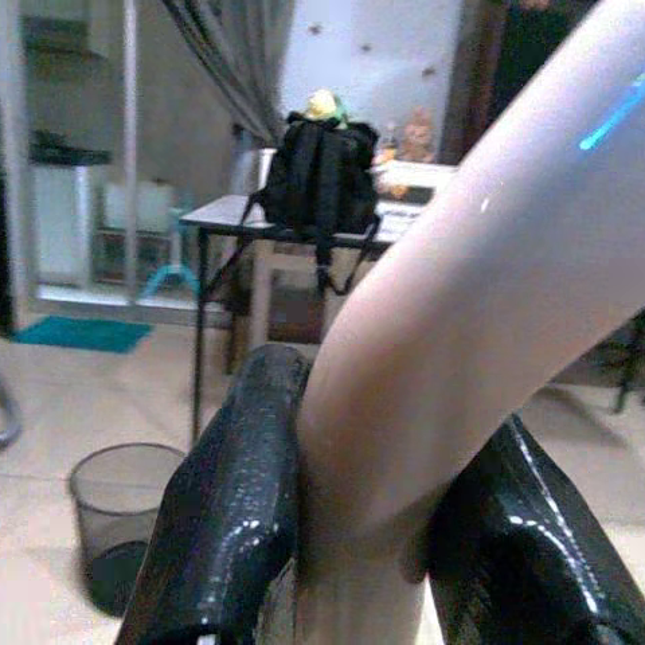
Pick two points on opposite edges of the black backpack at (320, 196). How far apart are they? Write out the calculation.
Real size ≈ 26.6 cm
Endpoints: (269, 172), (378, 224)
Apparent size = √((378 − 269)² + (224 − 172)²) = 121 px
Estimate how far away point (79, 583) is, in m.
1.01
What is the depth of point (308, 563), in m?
0.07
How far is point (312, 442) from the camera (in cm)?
6.5
